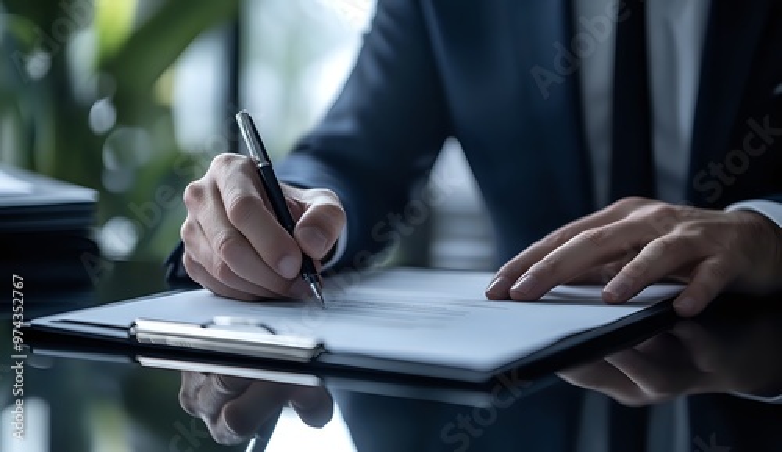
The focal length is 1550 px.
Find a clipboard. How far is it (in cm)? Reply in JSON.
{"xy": [380, 326], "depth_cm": 88.0}
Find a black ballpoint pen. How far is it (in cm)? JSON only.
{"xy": [276, 196], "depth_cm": 100.4}
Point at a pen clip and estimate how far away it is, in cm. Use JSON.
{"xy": [252, 139], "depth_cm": 101.8}
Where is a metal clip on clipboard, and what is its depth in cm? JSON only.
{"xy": [225, 340], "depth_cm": 84.9}
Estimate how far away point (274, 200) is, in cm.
100.5
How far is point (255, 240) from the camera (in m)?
0.970
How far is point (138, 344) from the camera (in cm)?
87.7
